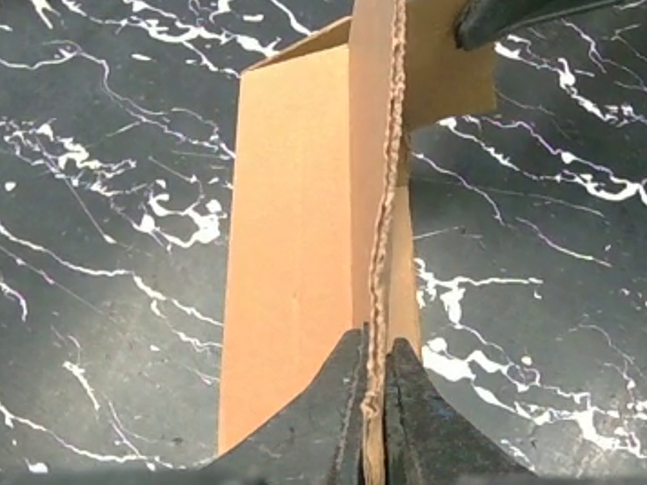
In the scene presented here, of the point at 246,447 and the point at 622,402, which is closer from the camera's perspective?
the point at 246,447

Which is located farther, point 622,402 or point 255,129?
point 622,402

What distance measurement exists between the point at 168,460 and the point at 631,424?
0.211m

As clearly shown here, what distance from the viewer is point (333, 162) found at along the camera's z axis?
253 millimetres

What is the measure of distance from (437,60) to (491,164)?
3.58 inches

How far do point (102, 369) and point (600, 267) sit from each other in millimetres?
248

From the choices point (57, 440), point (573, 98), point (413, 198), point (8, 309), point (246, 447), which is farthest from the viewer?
point (573, 98)

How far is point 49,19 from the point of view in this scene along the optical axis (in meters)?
0.428

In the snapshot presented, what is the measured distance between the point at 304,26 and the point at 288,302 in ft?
0.790

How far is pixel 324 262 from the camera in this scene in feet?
0.774

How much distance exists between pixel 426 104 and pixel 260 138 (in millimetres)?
93

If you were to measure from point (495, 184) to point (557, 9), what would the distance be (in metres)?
0.104

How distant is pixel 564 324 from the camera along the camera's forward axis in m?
0.342

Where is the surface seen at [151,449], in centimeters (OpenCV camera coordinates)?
(-7.4, 9.1, 31.5)

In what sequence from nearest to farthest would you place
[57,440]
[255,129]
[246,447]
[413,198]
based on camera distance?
[246,447], [255,129], [57,440], [413,198]

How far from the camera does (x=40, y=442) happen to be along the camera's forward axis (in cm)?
31.7

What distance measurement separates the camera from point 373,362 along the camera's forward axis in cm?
12.0

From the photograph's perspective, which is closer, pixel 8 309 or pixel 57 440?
pixel 57 440

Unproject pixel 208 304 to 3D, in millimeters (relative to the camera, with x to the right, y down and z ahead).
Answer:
(-54, 30, 346)

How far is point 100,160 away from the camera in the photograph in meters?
0.383

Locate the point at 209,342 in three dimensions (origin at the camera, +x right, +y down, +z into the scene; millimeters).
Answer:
(-52, 47, 337)

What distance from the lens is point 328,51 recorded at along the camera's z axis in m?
0.279

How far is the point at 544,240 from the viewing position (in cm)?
36.4
